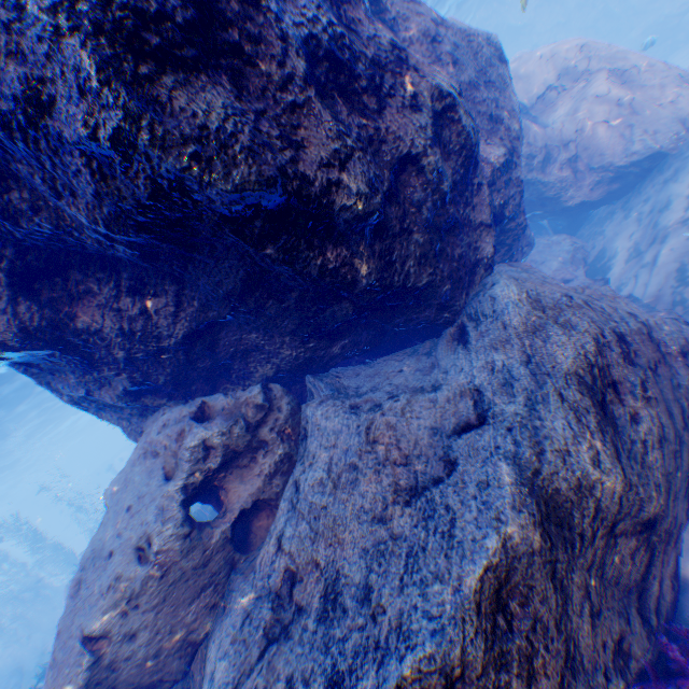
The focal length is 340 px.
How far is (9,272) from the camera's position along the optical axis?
3.25 meters

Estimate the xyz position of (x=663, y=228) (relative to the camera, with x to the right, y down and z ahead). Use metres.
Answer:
(7.17, -2.60, 7.74)

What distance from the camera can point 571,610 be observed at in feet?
8.78

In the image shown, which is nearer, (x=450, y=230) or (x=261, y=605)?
(x=261, y=605)

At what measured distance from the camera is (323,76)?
2936 millimetres

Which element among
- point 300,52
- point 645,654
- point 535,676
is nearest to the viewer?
point 535,676

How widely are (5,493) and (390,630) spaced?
71559 mm

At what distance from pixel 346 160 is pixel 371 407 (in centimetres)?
288

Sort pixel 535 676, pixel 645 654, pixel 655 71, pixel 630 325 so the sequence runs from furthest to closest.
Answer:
pixel 655 71
pixel 630 325
pixel 645 654
pixel 535 676

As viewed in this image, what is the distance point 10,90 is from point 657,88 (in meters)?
14.1

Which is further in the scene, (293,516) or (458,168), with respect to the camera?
(458,168)

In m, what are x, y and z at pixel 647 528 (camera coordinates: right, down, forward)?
(2.79, 1.69, 3.17)

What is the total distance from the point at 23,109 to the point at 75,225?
39.8 inches

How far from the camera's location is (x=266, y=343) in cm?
485

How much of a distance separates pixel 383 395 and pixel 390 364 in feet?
4.15

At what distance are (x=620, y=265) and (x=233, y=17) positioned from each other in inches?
392

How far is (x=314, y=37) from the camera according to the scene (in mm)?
2898

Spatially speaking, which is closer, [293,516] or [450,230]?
[293,516]

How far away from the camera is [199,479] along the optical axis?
4.23 meters

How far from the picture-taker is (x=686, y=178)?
7.75 meters

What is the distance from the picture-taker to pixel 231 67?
2412mm

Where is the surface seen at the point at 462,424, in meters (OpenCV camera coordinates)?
(1.22, 0.83, 3.57)

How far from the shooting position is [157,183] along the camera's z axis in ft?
7.62
